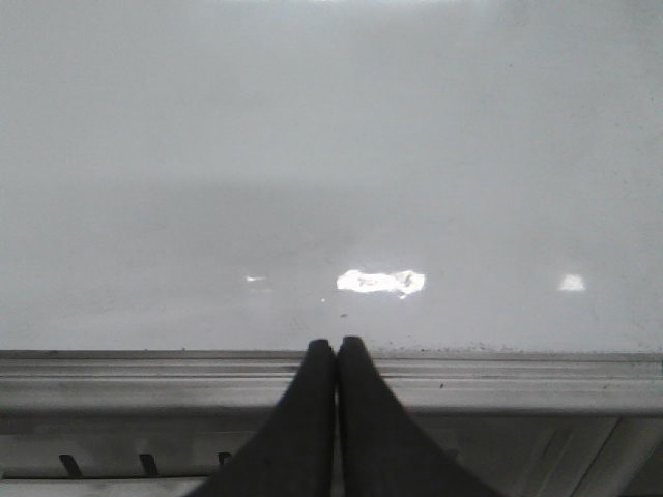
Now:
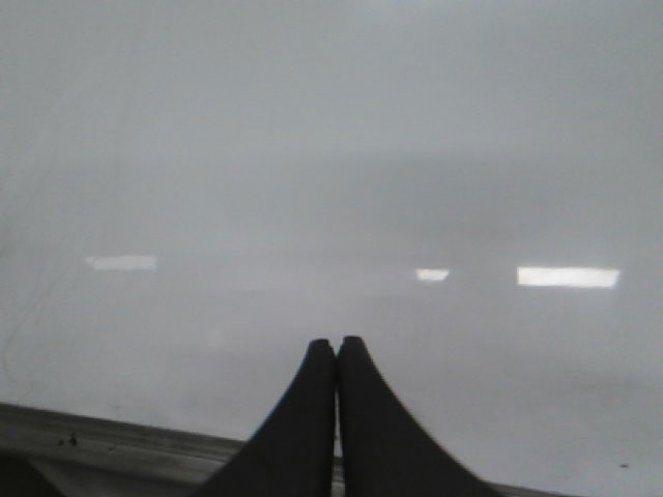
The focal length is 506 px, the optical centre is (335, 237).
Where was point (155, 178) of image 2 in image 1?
out of view
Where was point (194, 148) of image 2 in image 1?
out of view
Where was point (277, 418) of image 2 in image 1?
on the gripper
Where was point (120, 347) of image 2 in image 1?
out of view
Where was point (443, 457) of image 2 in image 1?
on the gripper
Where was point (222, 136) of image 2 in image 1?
out of view
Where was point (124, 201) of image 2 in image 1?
out of view
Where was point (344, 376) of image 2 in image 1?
on the gripper
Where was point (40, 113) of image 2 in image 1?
out of view
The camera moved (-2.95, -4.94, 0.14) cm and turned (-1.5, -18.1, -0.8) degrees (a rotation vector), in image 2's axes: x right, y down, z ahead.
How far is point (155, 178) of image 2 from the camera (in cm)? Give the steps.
In image 1: out of view, so can't triangulate
Depth by eye: about 26.6 cm
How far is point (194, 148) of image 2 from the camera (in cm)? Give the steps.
In image 1: out of view, so can't triangulate
Depth by eye: about 26.4 cm
